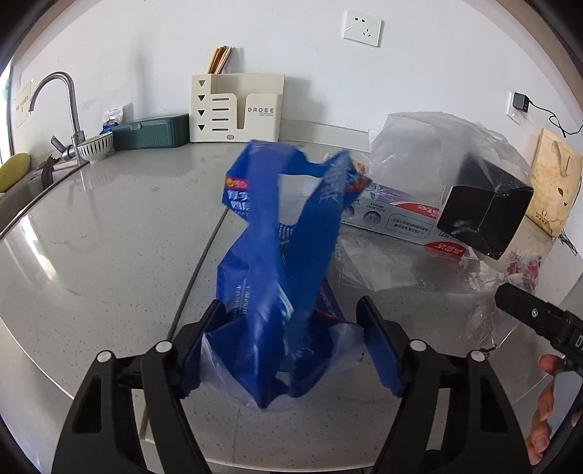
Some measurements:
What's the distance to pixel [253, 365] from the camera position? Give it in centimetres.
Answer:
6.4 centimeters
How far is pixel [194, 247] from where the picture was taken? Give it in centimetres.
Answer:
18.7 centimeters
Which of pixel [223, 226] and pixel [211, 356] is at the front, depth-wise?
Answer:
pixel [211, 356]
depth check: pixel [470, 254] vs pixel [255, 418], which is farther
Answer:
pixel [470, 254]
Can you tell how far pixel [320, 88] is from the camera? Give it in centimetres.
Answer:
45.1 centimeters
Distance from pixel [470, 254] to pixel [253, 365]? Give it in centimetres.
Answer:
29.0 centimeters
